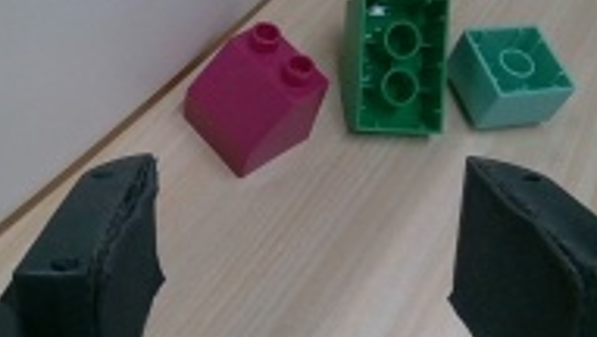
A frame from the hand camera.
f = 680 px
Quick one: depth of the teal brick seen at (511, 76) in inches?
9.7 inches

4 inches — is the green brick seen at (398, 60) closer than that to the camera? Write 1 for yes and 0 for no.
0

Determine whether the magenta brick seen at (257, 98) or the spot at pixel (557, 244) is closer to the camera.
the spot at pixel (557, 244)

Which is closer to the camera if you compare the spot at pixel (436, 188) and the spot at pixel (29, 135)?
the spot at pixel (29, 135)

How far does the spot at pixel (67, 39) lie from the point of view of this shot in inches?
6.3 inches

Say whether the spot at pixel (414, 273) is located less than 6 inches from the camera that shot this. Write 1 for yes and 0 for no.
0

